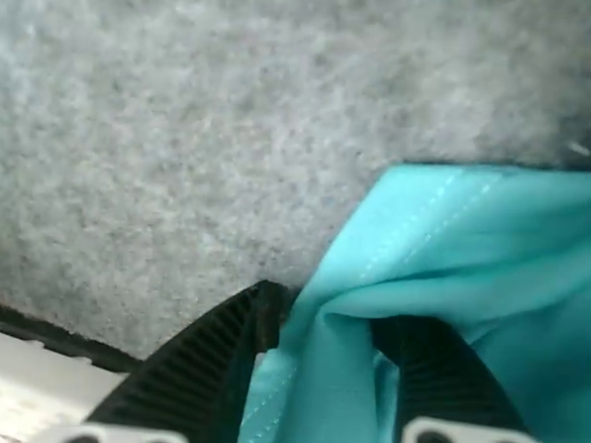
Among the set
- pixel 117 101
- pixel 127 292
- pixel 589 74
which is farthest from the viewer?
pixel 127 292

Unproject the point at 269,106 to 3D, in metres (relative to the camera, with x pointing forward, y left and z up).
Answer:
(0.081, 0.005, 0.021)

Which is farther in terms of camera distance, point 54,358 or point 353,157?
point 54,358

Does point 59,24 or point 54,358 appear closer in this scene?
point 59,24

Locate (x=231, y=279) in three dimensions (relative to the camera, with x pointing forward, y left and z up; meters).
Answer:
(0.110, 0.016, -0.014)

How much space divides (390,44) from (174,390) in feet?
0.24

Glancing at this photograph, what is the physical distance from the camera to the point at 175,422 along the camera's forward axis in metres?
0.08

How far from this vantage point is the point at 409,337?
0.323ft

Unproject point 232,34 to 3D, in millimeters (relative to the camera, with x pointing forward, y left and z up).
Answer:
(75, 11, 31)

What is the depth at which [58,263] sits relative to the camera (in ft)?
0.39

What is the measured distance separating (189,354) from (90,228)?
0.04 metres

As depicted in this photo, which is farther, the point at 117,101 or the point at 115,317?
the point at 115,317

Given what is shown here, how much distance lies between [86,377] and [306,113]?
0.11 m

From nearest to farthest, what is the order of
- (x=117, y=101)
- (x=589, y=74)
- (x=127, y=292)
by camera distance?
(x=589, y=74) < (x=117, y=101) < (x=127, y=292)

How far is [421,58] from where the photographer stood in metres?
0.07

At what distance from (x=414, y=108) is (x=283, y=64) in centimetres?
2.3

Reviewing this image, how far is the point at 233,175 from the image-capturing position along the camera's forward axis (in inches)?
3.63

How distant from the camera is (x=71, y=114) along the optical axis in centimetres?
9.2

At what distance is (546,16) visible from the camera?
0.202ft

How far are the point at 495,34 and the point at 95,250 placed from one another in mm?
100

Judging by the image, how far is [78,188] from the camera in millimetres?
103

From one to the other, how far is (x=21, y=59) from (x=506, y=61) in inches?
3.41

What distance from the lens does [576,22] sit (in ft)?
0.20
